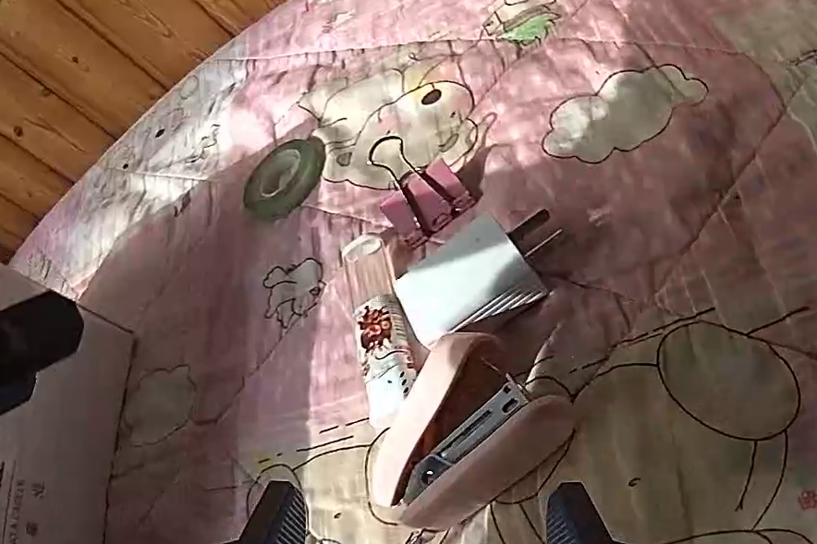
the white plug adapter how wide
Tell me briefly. It measures about 0.04 m.
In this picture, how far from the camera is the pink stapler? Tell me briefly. Approximately 0.16 m.
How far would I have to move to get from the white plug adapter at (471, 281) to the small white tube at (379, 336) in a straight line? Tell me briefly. Approximately 0.04 m.
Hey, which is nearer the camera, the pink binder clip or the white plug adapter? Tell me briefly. It looks like the white plug adapter is nearer.
